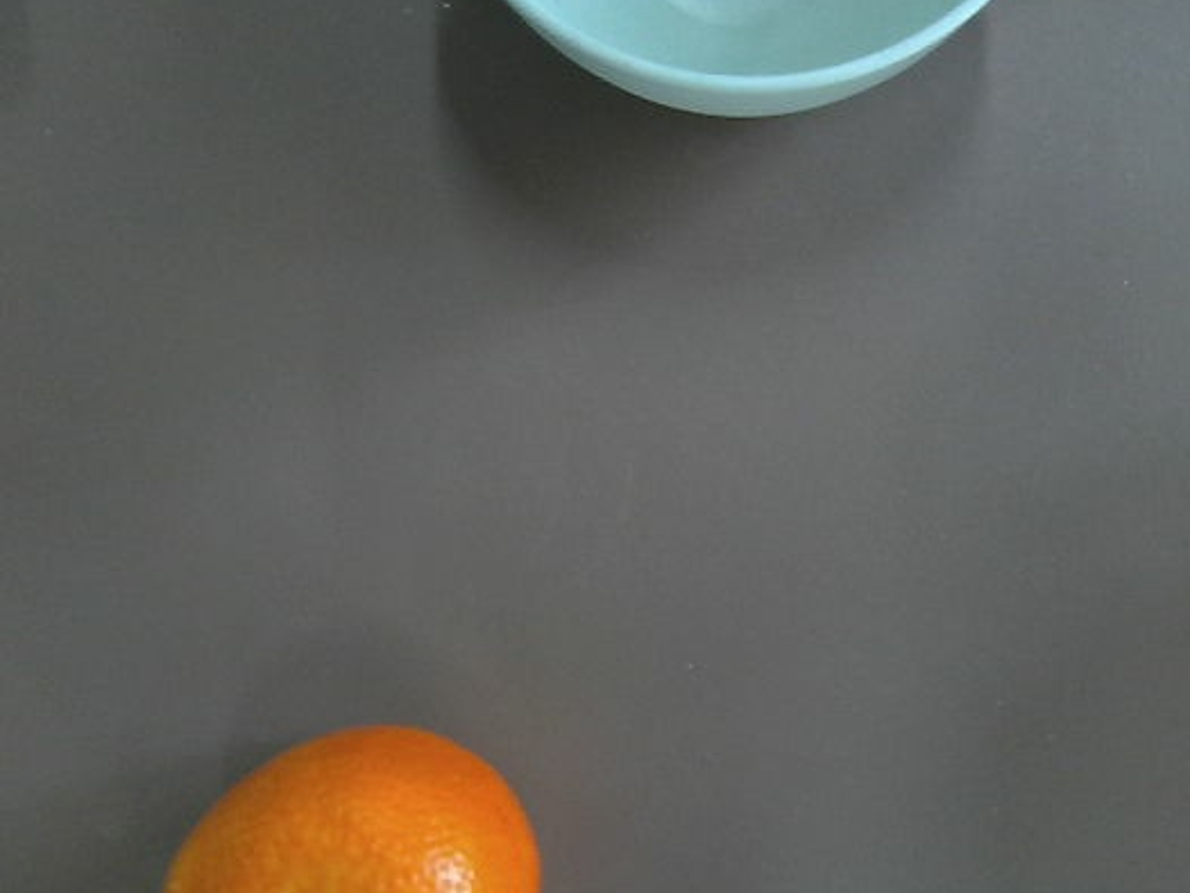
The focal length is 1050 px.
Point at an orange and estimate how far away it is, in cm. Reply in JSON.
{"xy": [352, 853], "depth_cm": 19.5}
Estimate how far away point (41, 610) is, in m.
0.25
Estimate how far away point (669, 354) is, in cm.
25.7
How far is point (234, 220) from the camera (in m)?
0.26
